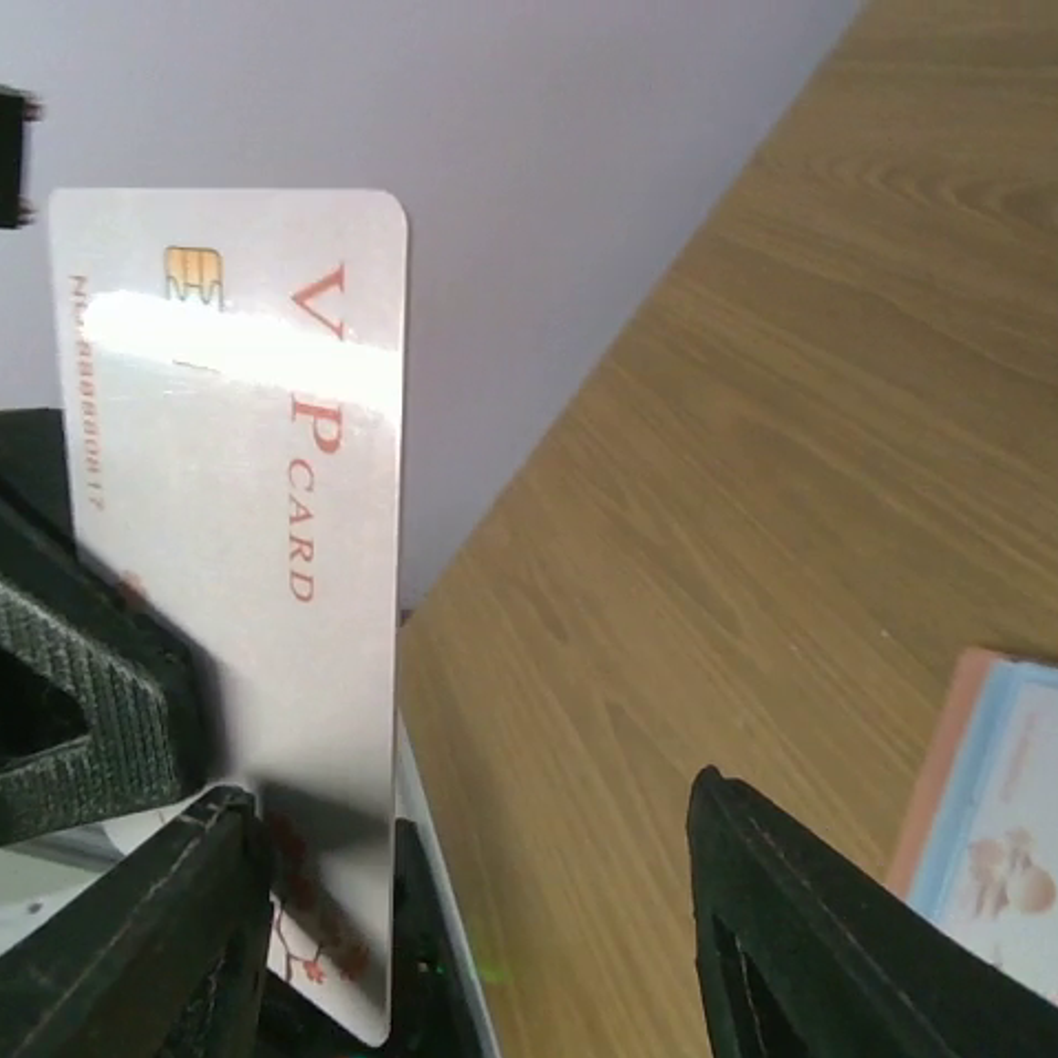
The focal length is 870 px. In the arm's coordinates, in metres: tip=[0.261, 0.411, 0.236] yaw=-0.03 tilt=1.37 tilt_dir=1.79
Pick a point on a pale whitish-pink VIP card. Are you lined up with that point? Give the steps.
Pale whitish-pink VIP card: at (230, 321)
Where the gripper would land if it went straight down: (480, 830)
Error right in the picture ≈ 0.022 m, ignoring height (the point only appears left of the landing spot because of the viewpoint)
Error up in the picture ≈ 0.026 m
Picture right, in the arm's axes = (cos(yaw), sin(yaw)) = (cos(-0.03), sin(-0.03)) = (1.000, -0.030)
Picture up, in the arm's axes = (-sin(yaw), cos(yaw)) = (0.030, 1.000)
Move = error right × picture right + error up × picture up = 0.022 × (1.000, -0.030) + 0.026 × (0.030, 1.000) = (0.023, 0.025) m
New position = tip + move = (0.261, 0.411) + (0.023, 0.025) = (0.284, 0.436) m
Length of the move = √(0.023² + 0.025²) = 0.034 m
Lined up (within 0.02 m)? 0.034 ≥ 0.02, so no
